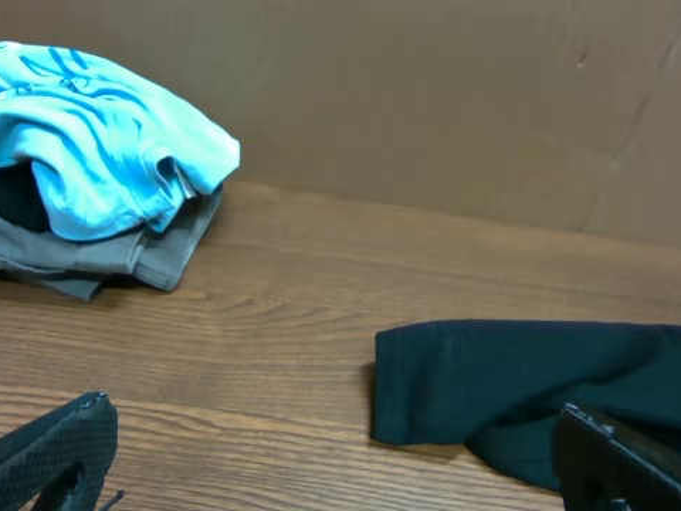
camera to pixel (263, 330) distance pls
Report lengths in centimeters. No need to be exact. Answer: I'd say 37 cm.
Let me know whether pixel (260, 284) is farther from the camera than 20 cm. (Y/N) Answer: Y
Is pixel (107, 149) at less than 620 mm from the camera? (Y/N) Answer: Y
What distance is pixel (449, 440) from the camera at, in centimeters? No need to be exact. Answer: About 30 cm.
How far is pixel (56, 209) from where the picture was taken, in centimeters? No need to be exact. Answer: Close to 31 cm.
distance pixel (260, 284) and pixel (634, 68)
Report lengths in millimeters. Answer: It comes to 496 mm.
